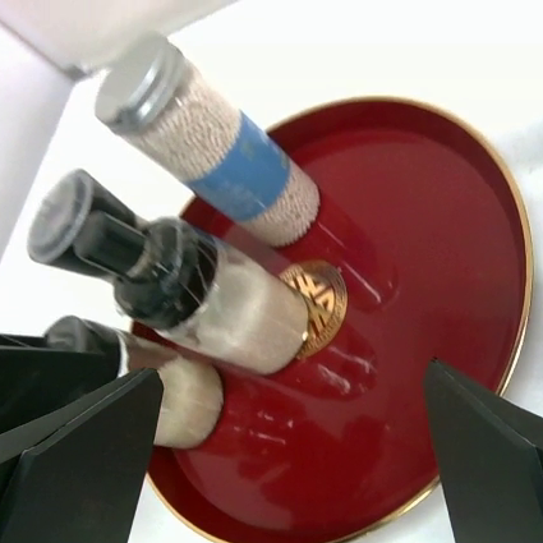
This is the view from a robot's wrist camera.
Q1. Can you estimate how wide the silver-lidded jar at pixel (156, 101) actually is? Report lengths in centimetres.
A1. 5.3 cm.

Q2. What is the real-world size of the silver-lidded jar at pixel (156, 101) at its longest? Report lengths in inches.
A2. 6.2 in.

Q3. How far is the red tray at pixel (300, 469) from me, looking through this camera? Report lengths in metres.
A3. 0.297 m.

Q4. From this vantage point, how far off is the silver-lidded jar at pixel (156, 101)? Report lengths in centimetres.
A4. 25.6 cm.

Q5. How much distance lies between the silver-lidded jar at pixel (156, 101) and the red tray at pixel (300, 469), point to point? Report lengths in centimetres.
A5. 21.8 cm.

